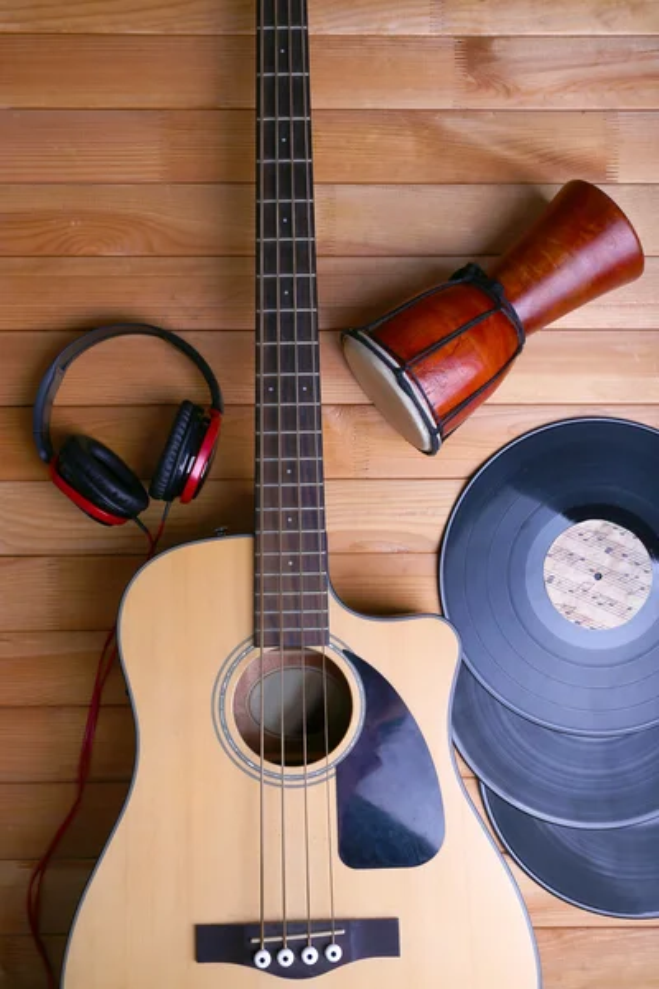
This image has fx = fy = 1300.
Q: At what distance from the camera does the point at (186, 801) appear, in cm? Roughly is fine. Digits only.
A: 115
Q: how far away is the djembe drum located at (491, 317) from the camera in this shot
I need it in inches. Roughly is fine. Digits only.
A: 47
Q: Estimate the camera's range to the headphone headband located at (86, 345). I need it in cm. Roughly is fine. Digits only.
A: 128
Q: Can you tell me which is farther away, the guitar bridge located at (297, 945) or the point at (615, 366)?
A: point at (615, 366)
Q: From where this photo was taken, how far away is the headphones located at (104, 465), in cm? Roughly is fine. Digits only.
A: 121
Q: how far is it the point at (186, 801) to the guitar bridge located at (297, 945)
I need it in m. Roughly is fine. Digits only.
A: 0.16
